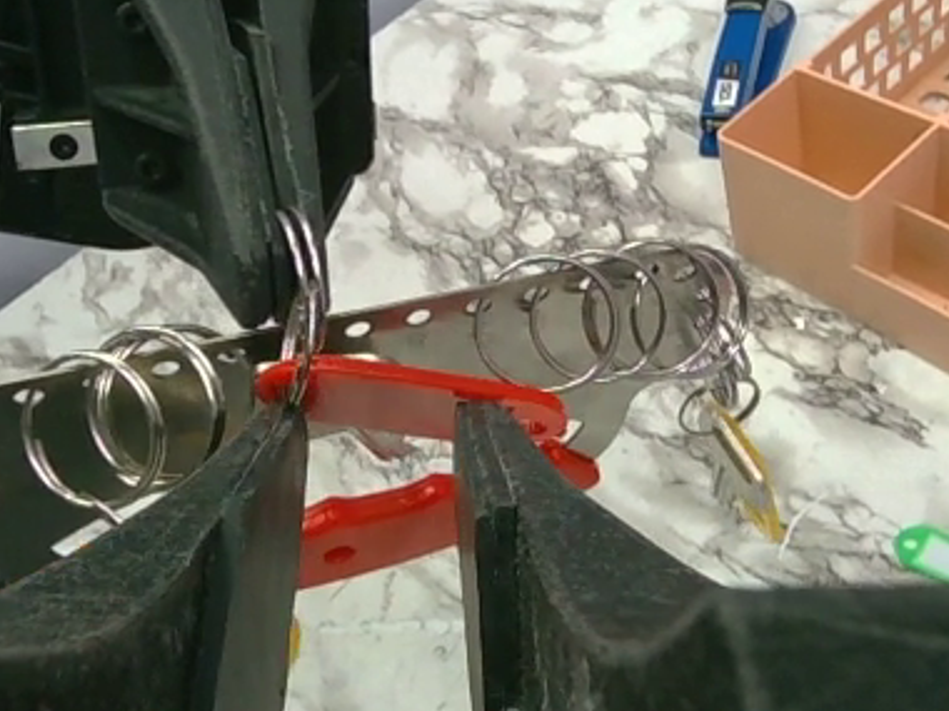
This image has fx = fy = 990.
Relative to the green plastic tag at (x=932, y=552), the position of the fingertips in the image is higher.
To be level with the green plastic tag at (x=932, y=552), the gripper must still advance 9.7 cm.
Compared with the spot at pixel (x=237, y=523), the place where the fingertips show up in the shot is higher.
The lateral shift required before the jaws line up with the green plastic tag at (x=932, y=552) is 22.7 cm to the right.
